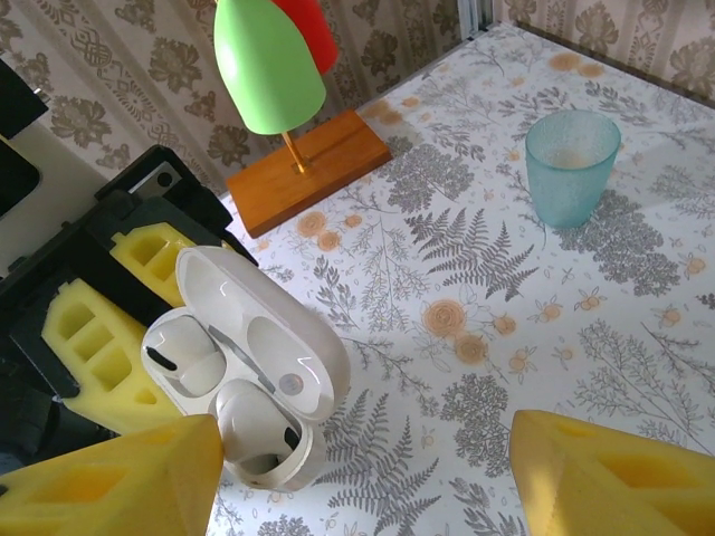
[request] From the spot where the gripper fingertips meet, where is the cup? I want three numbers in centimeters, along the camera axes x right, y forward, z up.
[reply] (20.2, 32.2, 15.4)
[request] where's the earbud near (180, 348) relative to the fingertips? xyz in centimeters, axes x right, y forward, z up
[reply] (-4.9, 2.2, 1.4)
